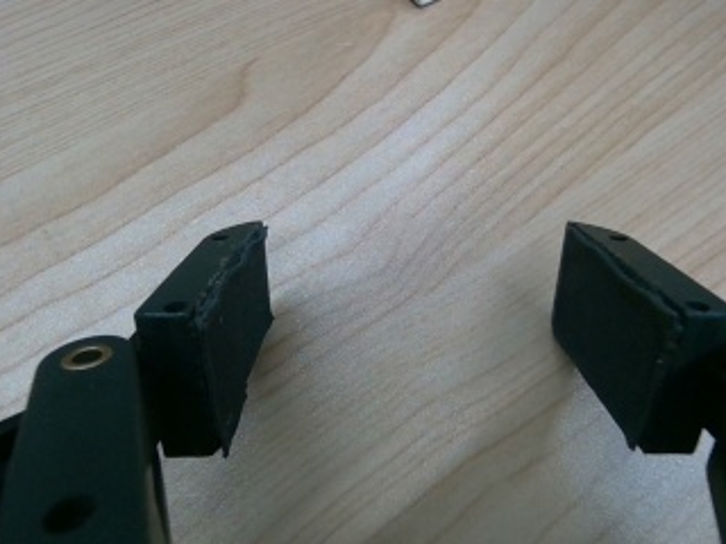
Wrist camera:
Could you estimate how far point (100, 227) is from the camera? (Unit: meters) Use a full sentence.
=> By my estimate, point (100, 227) is 0.118 m from the camera.
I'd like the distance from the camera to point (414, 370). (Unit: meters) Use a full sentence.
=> The camera is separated from point (414, 370) by 0.102 m.
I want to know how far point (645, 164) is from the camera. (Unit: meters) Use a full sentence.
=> The camera is separated from point (645, 164) by 0.123 m.
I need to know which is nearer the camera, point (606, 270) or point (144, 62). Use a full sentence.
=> Weighing point (606, 270) against point (144, 62) for camera distance, the nearer is point (606, 270).
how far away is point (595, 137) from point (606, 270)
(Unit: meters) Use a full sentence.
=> Point (595, 137) lies at a distance from point (606, 270) of about 0.064 m.
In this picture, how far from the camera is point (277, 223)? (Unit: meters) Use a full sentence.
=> From the viewpoint of this photo, point (277, 223) is 0.118 m away.
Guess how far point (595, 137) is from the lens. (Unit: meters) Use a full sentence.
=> Looking through the camera, point (595, 137) is about 0.127 m away.
